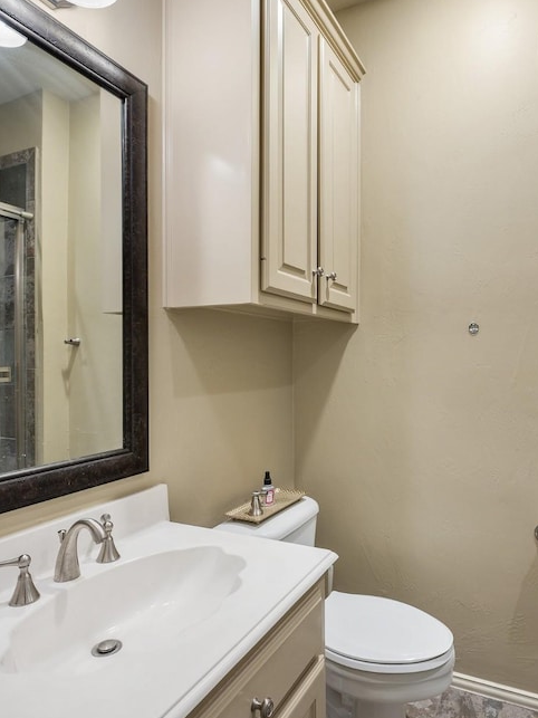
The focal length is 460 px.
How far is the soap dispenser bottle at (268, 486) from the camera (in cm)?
160.5
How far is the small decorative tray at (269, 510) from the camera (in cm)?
156.2
